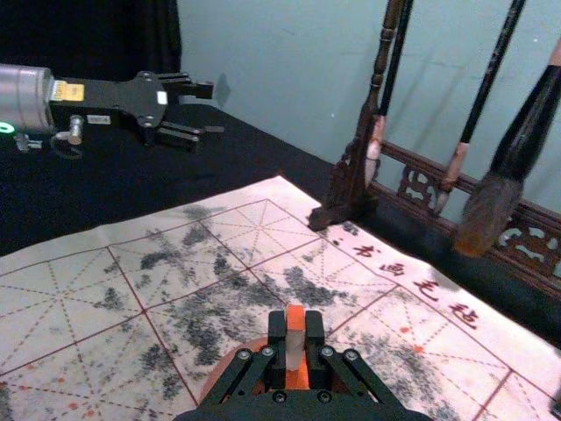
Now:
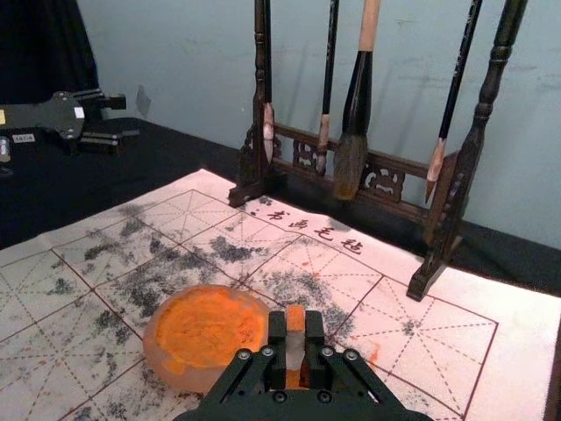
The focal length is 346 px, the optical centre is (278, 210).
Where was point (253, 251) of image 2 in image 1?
[336, 295]
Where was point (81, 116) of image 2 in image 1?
[164, 102]
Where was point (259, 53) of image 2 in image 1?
[381, 54]
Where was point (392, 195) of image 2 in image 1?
[540, 264]
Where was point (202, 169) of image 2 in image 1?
[278, 176]
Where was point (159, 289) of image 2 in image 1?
[220, 328]
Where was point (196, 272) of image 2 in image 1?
[266, 312]
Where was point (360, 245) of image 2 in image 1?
[475, 315]
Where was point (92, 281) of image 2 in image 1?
[145, 300]
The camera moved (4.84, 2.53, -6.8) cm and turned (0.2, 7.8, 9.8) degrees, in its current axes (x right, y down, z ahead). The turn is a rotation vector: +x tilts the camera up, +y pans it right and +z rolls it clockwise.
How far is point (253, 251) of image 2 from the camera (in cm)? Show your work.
Same point in image 1: (336, 295)
Lens distortion: small
Without the rotation = (336, 295) rotated by (-0.2, -7.8, -9.8) degrees = (302, 288)
Disparity in x = 302 - 253 = 49 px
Pixels from centre = 302 - 278 = 24 px
Depth = (focal length × move right - pixels from centre × move ahead) / disparity = (346 × 4.84 - 24 × (-6.8)) / 49 = (1674.64 - (-163.2)) / 49 = 1837.84 / 49 = 37.5 cm
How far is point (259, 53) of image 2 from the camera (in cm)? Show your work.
Same point in image 1: (381, 54)
Lens distortion: small
Without the rotation = (381, 54) rotated by (-0.2, -7.8, -9.8) degrees = (305, 48)
Disparity in x = 305 - 259 = 46 px
Pixels from centre = 305 - 278 = 27 px
Depth = (focal length × move right - pixels from centre × move ahead) / disparity = (346 × 4.84 - 27 × (-6.8)) / 46 = (1674.64 - (-183.6)) / 46 = 1858.24 / 46 = 40.4 cm
